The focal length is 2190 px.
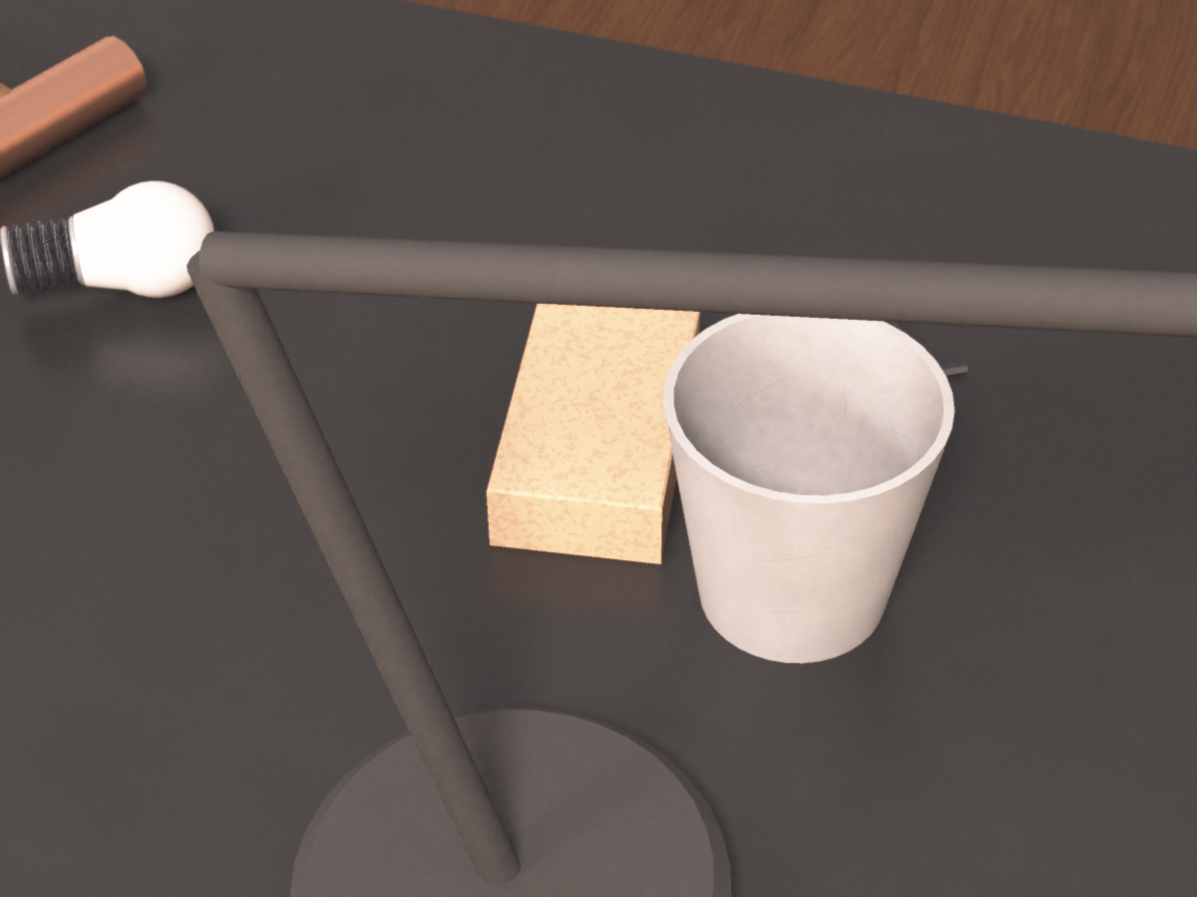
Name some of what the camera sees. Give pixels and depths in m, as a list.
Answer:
- box (590, 435): 0.715 m

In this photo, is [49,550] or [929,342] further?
[929,342]

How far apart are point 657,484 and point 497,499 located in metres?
0.05

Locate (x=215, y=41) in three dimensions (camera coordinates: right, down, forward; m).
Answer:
(-0.161, -0.172, 0.925)

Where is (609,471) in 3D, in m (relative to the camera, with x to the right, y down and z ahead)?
(0.004, 0.008, 0.703)

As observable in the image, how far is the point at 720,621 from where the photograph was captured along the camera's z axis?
2.238ft

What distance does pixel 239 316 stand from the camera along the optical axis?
0.48 meters

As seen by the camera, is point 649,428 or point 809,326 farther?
point 649,428

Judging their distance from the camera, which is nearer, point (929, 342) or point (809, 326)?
point (809, 326)

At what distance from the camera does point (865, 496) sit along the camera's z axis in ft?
2.01

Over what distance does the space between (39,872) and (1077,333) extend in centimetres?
40.4

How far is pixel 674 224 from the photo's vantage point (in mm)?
835

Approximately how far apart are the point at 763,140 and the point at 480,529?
23.7 centimetres

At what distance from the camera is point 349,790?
2.050 ft

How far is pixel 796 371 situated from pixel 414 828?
0.610ft

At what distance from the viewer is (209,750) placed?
65.8 cm

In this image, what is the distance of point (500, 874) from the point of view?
0.60 meters

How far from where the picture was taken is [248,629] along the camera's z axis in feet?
2.27
